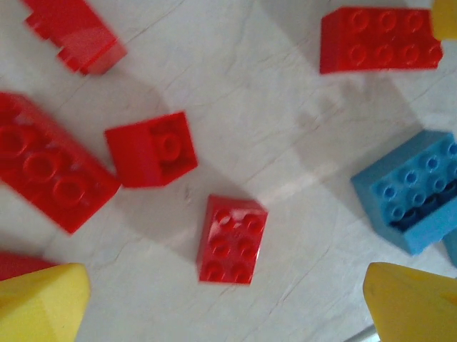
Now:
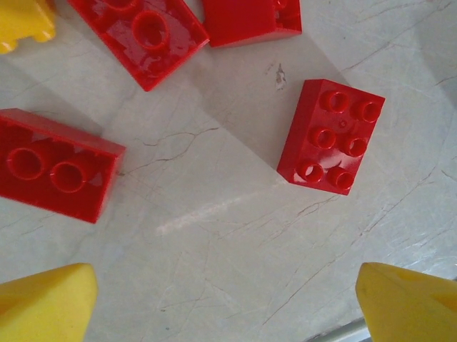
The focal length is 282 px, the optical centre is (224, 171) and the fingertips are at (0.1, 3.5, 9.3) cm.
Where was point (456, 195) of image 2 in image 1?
[353, 263]
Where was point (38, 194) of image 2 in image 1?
out of view
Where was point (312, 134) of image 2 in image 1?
[212, 244]
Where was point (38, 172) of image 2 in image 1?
out of view
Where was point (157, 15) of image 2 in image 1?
[73, 182]
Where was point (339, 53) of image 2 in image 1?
[235, 171]
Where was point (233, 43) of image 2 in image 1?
[141, 188]
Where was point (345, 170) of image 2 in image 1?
[244, 267]
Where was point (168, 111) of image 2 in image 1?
[98, 230]
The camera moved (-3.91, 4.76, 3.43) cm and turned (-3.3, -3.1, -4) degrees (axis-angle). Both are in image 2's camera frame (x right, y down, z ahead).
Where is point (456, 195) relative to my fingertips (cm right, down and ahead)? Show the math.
Match in image 1: (353, 263)
Lens distortion: small
With the camera's turn undone = (353, 263) rotated by (3.3, 3.1, 4) degrees = (363, 257)
Shift in x = 363 - 456 = -93 px
Pixels from centre = 363 - 224 = 139 px
Depth = (focal length × move right - pixels from centre × move ahead) / shift = (282 × (-3.91) - 139 × 3.43) / (-93) = (-1102.62 - 476.77) / (-93) = -1579.39 / (-93) = 17.0 cm
Right of the camera ≈ 14.2 cm
Down from the camera ≈ 1.5 cm
From the fingertips = (right, down, depth) - fingertips = (14.2, 1.5, 17.0) - (0.1, 3.5, 9.3) = (14.1, -2.0, 7.7) cm
Would the fingertips close on that exact spot? no
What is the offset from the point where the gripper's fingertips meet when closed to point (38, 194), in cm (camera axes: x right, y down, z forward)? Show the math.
Match in image 1: out of view, so can't triangulate
Estimated depth ≈ 11.1 cm
Right of the camera = (x - centre x) × depth / focal length = (38 - 224) × 11.1 / 282 = -7.3 cm
Down from the camera = (y - centre y) × depth / focal length = (194 - 171) × 11.1 / 282 = 0.9 cm
From the fingertips = (right, down, depth) - fingertips = (-7.3, 0.9, 11.1) - (0.1, 3.5, 9.3) = (-7.4, -2.6, 1.8) cm
Would the fingertips close on that exact spot? no
